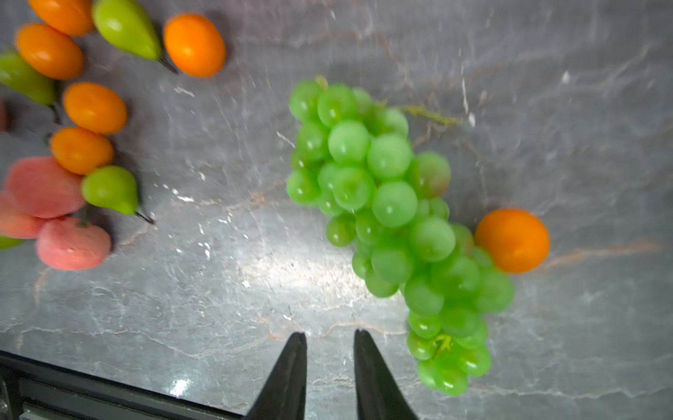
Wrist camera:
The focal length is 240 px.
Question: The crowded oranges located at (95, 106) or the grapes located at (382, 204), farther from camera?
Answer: The crowded oranges

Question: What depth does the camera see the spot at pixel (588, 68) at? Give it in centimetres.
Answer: 12.4 centimetres

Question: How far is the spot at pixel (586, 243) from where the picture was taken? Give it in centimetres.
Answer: 13.5 centimetres

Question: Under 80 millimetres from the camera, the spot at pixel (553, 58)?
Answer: Nope

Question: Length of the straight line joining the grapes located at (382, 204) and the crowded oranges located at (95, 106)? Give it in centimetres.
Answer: 20.0 centimetres

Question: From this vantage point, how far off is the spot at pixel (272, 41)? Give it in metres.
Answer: 0.155 metres

